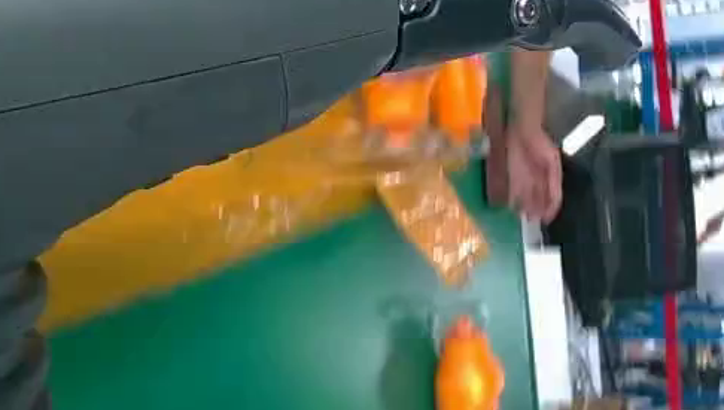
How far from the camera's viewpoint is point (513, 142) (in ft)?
2.900

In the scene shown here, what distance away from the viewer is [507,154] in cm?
89.6

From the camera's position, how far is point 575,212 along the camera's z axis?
1.095 meters

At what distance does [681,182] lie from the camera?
5.639ft

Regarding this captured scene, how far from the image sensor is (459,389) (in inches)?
25.47
